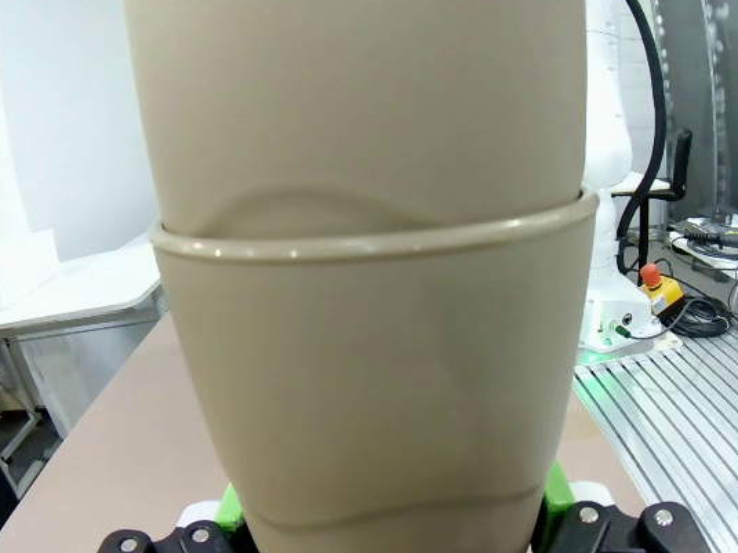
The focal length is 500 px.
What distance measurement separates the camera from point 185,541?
89 millimetres

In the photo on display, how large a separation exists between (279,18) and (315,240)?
0.090ft

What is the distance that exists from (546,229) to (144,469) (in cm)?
51.3

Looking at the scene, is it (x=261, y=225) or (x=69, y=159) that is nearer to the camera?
(x=261, y=225)

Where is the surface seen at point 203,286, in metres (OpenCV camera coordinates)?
(-0.023, 0.001, 0.067)

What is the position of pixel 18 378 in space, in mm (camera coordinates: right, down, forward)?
(-1772, 501, 2058)

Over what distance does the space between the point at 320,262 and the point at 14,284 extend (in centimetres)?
149.7

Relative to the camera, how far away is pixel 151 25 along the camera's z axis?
0.057 m

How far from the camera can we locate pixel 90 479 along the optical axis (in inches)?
17.44

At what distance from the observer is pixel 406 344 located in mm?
65

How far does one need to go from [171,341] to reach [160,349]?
0.029m

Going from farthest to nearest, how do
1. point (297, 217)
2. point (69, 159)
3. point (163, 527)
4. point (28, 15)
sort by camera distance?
point (69, 159)
point (28, 15)
point (163, 527)
point (297, 217)

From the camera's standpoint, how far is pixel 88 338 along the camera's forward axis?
191.9cm

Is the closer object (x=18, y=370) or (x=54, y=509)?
(x=54, y=509)

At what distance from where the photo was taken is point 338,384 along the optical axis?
0.067 m

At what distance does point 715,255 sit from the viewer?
2.985 ft

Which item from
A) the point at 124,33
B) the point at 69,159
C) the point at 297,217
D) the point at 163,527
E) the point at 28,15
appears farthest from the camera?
the point at 124,33

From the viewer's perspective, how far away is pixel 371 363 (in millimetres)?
66

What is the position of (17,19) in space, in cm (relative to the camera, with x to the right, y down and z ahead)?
(-141.7, -107.6, 148.8)

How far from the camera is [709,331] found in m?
0.803

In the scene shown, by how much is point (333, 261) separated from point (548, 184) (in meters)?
0.031

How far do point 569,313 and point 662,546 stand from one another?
0.168 feet

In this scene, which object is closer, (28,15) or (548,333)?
(548,333)
